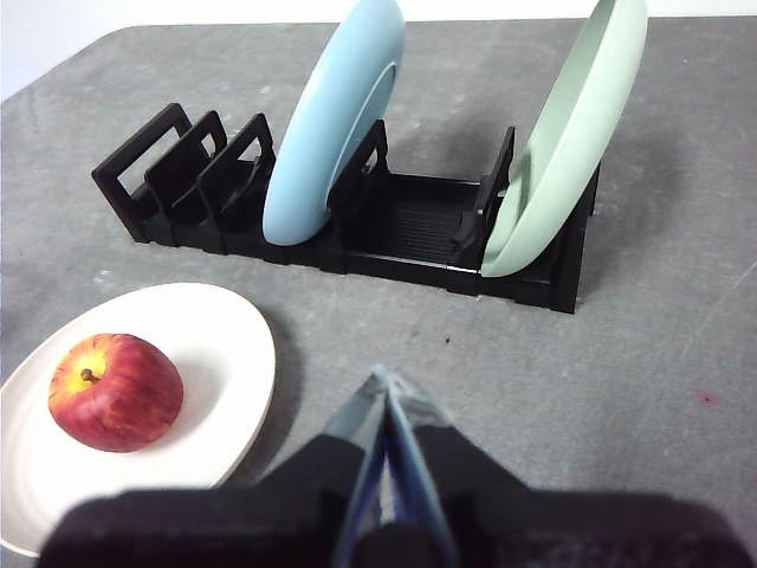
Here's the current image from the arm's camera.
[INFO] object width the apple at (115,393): 7.7 centimetres
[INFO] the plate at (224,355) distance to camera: 38.3 centimetres
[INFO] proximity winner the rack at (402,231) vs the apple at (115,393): the apple
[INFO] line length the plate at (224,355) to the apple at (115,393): 8.9 centimetres
